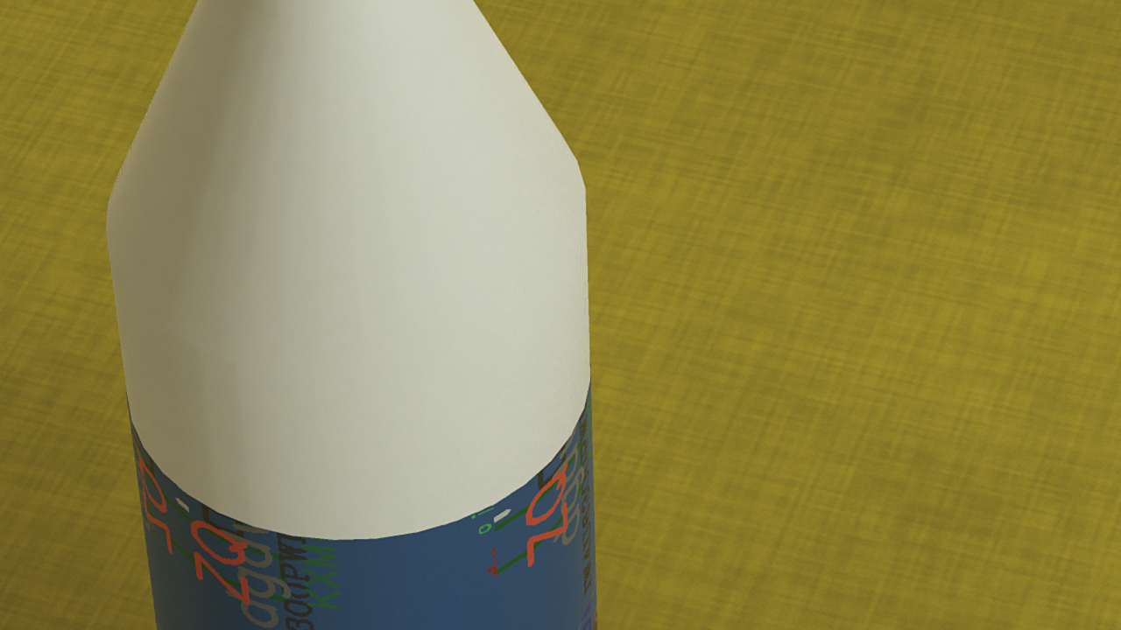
Query: Report the depth value at the spot at <486, 62>. Answer in centimetres. Reply in plain English.
Result: Estimated at 65.7 cm.
Query: Checking: how far is the spot at <1062, 5> from my camera right now in centimetres? Reply in plain English.
Result: Depth: 100.8 cm.
Query: In this picture, how far from the camera is the spot at <859, 233> in centimetres? Reply in plain English.
Result: 95.2 cm.
Query: Do you think the spot at <520, 548> or the spot at <1067, 206> is closer to the camera? Reply in plain English.
Result: The spot at <520, 548>, by the look of it.
Query: how far between the spot at <859, 233> and the spot at <1067, 206>
Answer in centimetres. Reply in plain English.
Result: That's roughly 4.7 cm.
Query: Tell me the distance from the viewpoint to the spot at <539, 157>. Answer in centimetres. Reply in plain English.
Result: Roughly 66.8 cm.
